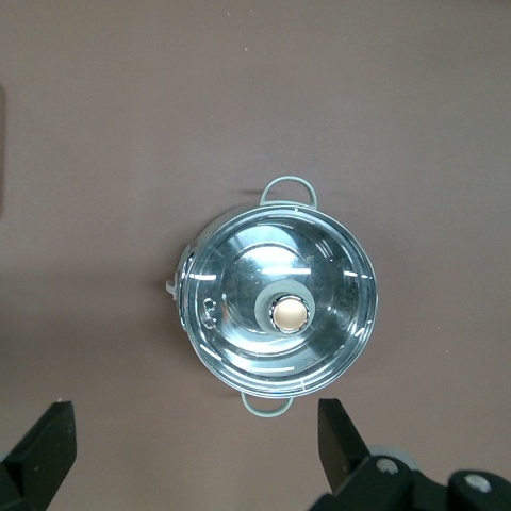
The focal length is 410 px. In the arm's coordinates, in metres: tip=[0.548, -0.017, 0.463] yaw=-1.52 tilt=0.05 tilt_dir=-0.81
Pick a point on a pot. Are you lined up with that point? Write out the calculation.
Pot: at (272, 287)
Where the gripper would land: (201, 282)
Offset right in the picture ~ 0.081 m
Offset up in the picture ~ -0.002 m
Picture right, in the arm's axes = (cos(yaw), sin(yaw)) = (cos(-1.52), sin(-1.52)) = (0.051, -0.999)
Picture up, in the arm's axes = (-sin(yaw), cos(yaw)) = (0.999, 0.051)
Move = offset right * picture right + offset up * picture up = 0.081 * (0.051, -0.999) + (-0.002) * (0.999, 0.051) = (0.002, -0.081) m
Goal = tip + move = (0.548, -0.017) + (0.002, -0.081) = (0.550, -0.098) m
Length of the move = sqrt(0.002**2 + (-0.081)**2) = 0.081 m
Lined up (within 0.02 m)? 0.081 >= 0.02, so no
